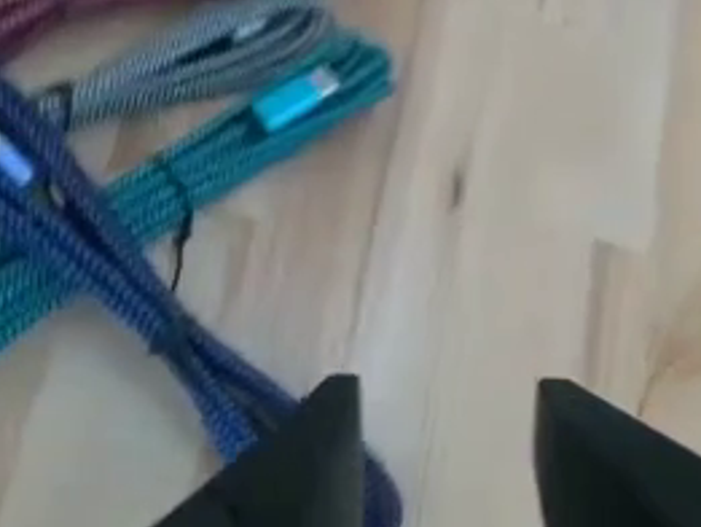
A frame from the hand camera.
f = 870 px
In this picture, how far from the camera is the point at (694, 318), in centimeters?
The point at (694, 318) sits about 29.3 cm away.
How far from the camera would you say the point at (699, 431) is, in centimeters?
It's 28.5 cm away.
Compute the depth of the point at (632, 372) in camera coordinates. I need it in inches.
I'd estimate 11.0 in.
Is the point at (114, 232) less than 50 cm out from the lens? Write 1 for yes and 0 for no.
1
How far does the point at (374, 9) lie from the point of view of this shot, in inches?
It's roughly 10.7 in from the lens.
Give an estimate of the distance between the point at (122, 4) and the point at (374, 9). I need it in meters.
I'd say 0.078 m.
